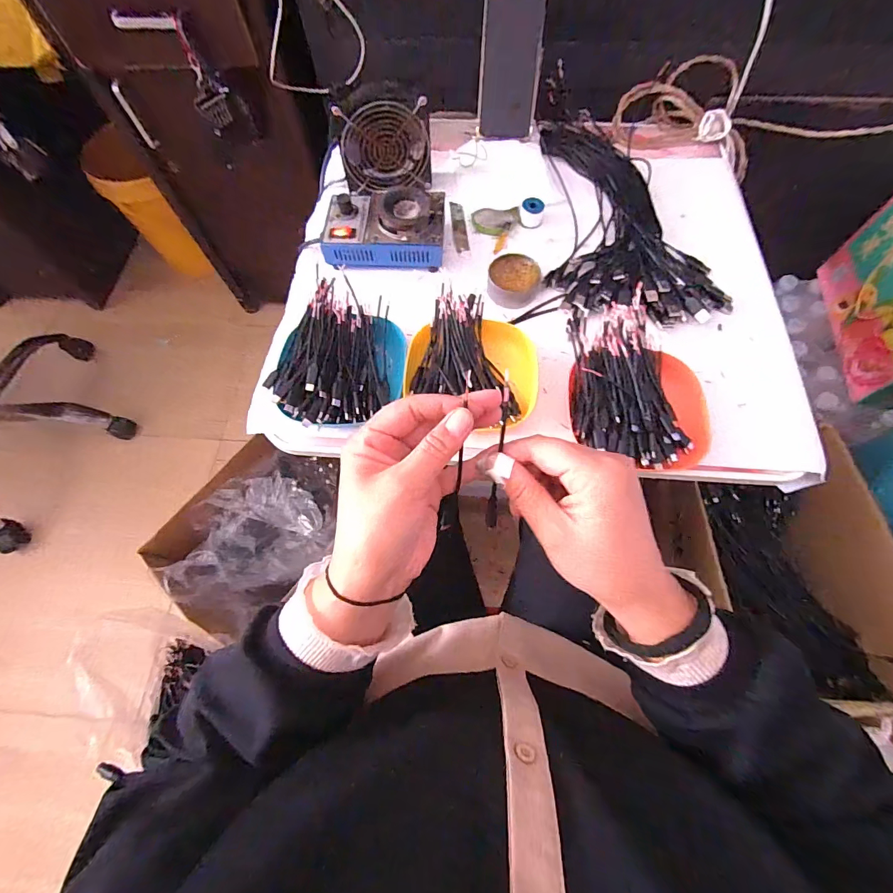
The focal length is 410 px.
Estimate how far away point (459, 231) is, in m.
0.562
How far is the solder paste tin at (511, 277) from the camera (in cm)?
51.0
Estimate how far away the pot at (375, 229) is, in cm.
52.1
